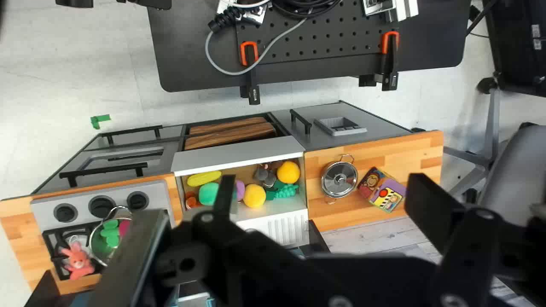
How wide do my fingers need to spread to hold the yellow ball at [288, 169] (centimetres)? 5.8 centimetres
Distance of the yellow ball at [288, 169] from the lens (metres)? 0.844 metres
